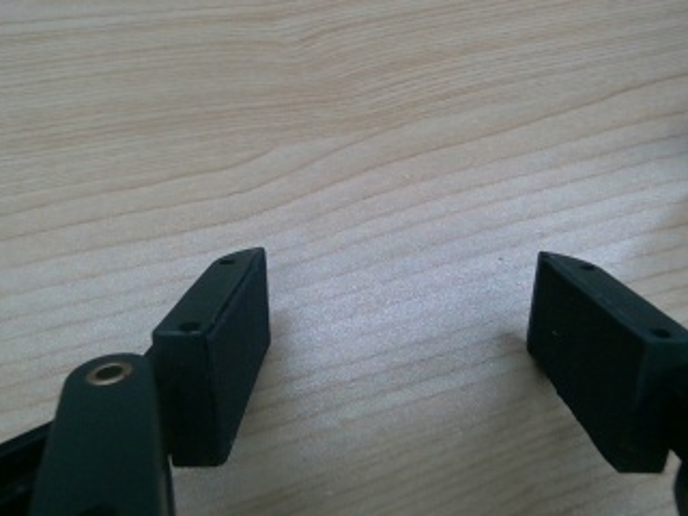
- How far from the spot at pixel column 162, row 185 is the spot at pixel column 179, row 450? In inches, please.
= 3.3
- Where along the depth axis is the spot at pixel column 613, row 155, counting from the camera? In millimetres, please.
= 137
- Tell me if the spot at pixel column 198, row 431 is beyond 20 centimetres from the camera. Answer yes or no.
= No.
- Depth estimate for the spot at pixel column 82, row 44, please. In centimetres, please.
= 16.3
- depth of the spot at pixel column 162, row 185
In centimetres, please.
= 13.2
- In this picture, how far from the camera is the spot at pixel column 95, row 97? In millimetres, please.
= 150
